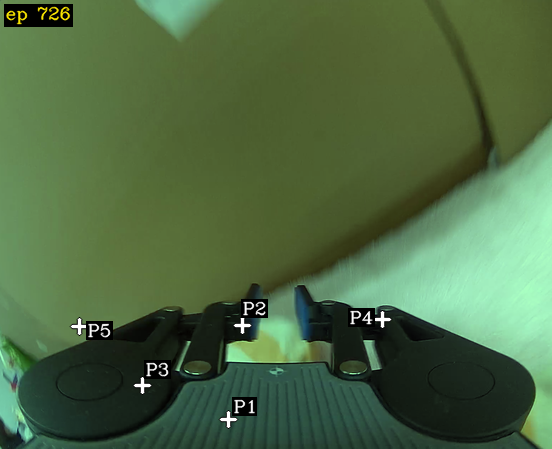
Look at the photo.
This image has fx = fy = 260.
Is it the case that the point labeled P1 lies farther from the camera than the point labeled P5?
nope
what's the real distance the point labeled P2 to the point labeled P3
Roughly 1.9 inches in a straight line.
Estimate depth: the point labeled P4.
About 3.2 inches from the camera.
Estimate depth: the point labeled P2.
Roughly 3.5 inches.
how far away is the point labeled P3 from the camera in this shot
About 1.8 inches from the camera.
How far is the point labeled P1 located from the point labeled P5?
It's about 14.0 inches.
